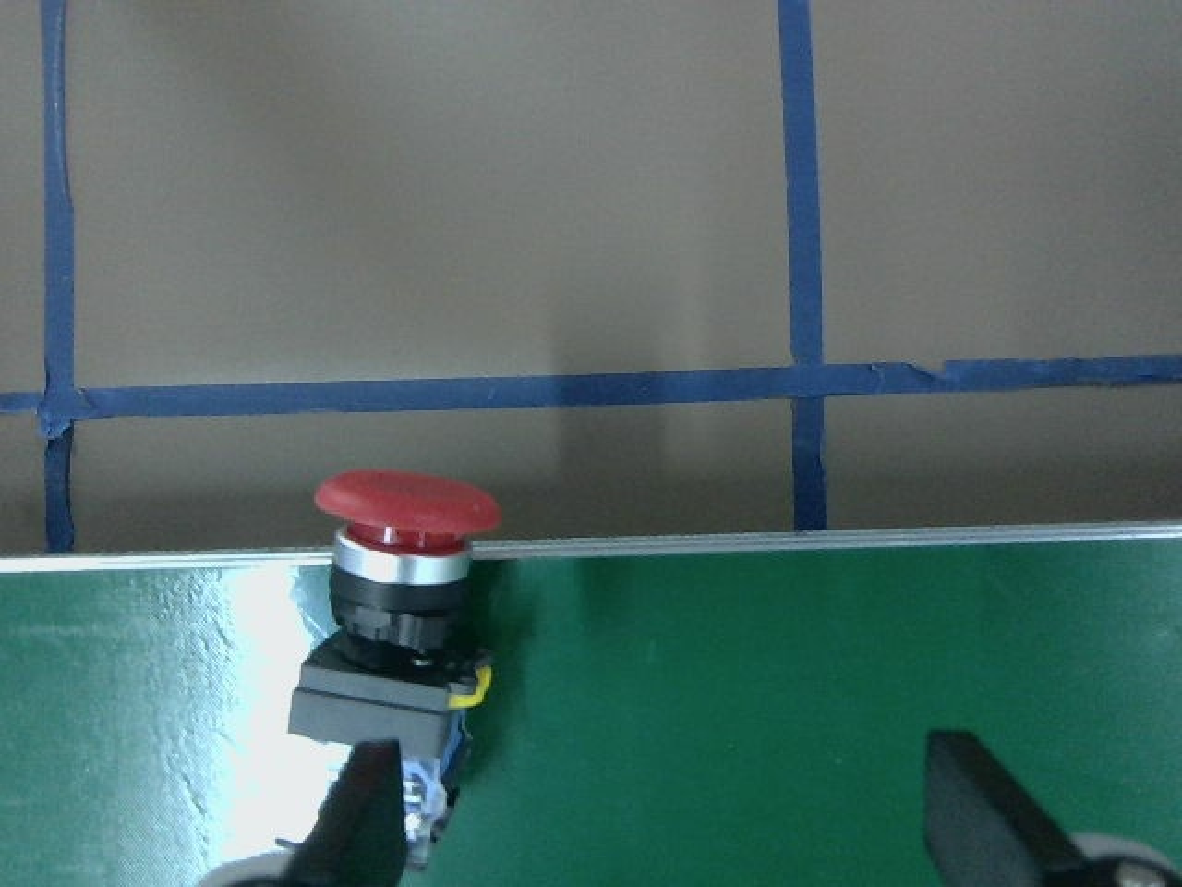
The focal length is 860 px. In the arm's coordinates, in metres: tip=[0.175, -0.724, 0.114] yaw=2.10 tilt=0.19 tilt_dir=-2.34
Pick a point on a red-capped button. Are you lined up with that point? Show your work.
Red-capped button: at (396, 509)
Spot straight below the gripper: (655, 700)
Offset right in the picture: about -0.057 m
Offset up in the picture: about 0.047 m
Picture right, in the arm's axes = (cos(yaw), sin(yaw)) = (cos(2.10), sin(2.10)) = (-0.505, 0.863)
Picture up, in the arm's axes = (-sin(yaw), cos(yaw)) = (-0.863, -0.505)
Move = offset right * picture right + offset up * picture up = -0.057 * (-0.505, 0.863) + 0.047 * (-0.863, -0.505) = (-0.012, -0.073) m
Goal = tip + move = (0.175, -0.724) + (-0.012, -0.073) = (0.163, -0.797) m
Distance to move = sqrt((-0.012)^2 + (-0.073)^2) = 0.074 m
Lined up (within 0.02 m)? 0.074 >= 0.02, so no
